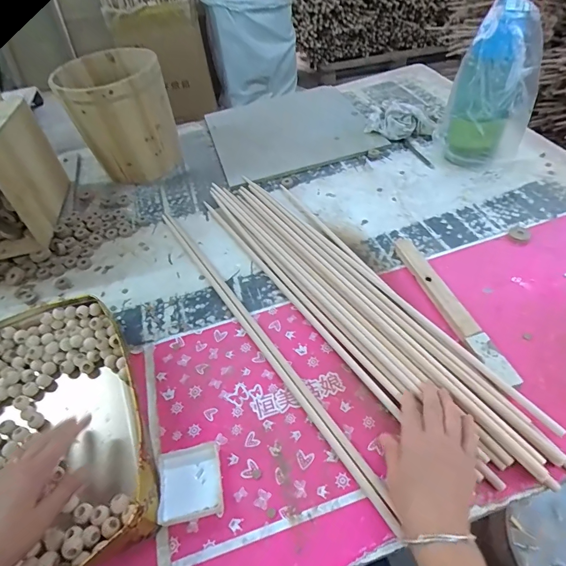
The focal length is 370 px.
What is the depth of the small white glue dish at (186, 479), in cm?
44.4
